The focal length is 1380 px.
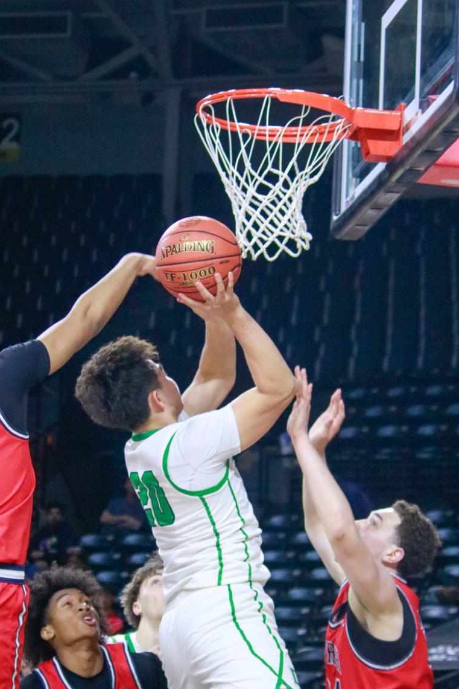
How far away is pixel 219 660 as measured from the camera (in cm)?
467

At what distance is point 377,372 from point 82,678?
12.2 meters

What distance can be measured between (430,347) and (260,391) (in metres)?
13.3

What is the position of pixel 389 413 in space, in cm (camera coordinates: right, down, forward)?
(195, 84, 1672)

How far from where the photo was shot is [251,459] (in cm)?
1696

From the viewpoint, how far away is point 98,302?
200 inches

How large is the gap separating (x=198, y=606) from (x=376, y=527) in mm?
938

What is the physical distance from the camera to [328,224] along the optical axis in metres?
20.1

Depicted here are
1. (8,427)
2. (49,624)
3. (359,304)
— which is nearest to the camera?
(8,427)

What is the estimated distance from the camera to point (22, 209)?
21168 mm

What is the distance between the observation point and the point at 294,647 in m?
13.9

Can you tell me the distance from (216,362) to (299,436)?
1.81 feet

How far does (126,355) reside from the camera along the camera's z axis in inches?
209

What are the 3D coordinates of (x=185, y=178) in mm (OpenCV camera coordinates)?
(-635, -2382, 20041)

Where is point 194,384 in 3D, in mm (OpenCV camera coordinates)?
(-141, 160, 5537)

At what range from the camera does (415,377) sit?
681 inches

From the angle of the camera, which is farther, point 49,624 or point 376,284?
point 376,284

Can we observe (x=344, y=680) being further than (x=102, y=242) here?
No

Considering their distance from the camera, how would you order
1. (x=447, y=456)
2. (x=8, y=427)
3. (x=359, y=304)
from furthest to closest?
(x=359, y=304) → (x=447, y=456) → (x=8, y=427)

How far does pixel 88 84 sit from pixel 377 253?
16.3ft

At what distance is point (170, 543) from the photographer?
506 cm

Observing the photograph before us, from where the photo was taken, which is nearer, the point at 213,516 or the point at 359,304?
the point at 213,516

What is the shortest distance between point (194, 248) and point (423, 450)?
1145cm
